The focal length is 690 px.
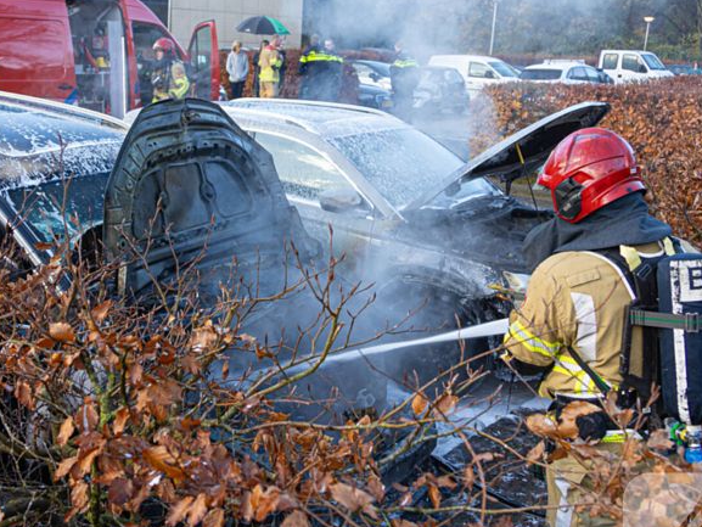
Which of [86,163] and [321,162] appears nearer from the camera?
[86,163]

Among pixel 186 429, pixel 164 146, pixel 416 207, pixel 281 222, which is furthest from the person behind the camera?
pixel 416 207

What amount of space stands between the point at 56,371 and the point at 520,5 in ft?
106

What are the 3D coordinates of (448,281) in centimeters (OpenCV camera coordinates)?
(64, 12, 475)

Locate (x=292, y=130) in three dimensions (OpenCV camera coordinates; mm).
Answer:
(-494, -1104, 5730)

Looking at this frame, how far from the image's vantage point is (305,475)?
2045 mm

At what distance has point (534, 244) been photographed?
2.79 metres

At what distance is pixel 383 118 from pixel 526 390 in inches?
112

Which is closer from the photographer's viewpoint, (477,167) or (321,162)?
(477,167)

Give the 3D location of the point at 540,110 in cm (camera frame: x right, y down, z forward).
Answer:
(310, -254, 1184)

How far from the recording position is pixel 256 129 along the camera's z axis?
5.86 m

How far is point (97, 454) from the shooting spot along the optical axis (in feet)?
5.17

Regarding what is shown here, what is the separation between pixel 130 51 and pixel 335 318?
35.3 feet

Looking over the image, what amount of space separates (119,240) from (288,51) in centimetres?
1944

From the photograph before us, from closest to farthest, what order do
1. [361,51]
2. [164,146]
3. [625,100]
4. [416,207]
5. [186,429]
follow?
[186,429] → [164,146] → [416,207] → [625,100] → [361,51]

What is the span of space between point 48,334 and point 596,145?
2.02 metres

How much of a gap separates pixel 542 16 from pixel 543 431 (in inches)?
1470

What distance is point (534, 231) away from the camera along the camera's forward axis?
285 centimetres

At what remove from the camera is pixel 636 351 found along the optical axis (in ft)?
8.25

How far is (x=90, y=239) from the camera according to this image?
143 inches

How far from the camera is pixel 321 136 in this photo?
18.3 feet

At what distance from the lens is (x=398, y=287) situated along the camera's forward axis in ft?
16.1

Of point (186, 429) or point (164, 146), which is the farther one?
point (164, 146)
